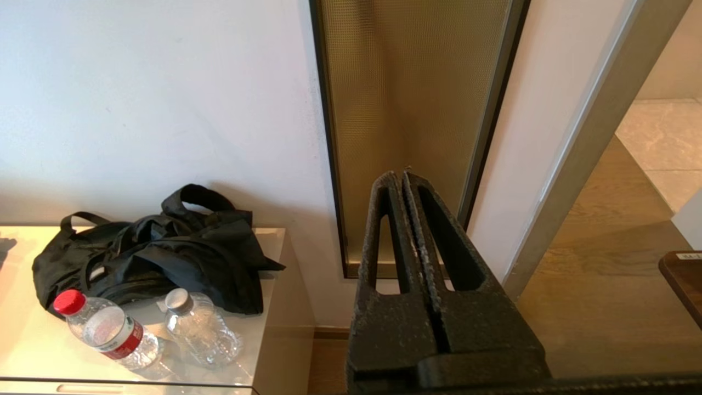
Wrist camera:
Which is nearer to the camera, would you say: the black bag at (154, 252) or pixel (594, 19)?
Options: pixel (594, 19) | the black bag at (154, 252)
pixel (594, 19)
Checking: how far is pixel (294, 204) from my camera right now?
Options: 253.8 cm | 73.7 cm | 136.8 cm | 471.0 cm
73.7 cm
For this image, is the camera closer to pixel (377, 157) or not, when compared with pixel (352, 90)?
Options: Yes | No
No
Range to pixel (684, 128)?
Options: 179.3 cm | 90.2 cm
179.3 cm
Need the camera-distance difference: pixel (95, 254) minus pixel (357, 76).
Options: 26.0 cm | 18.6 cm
18.6 cm
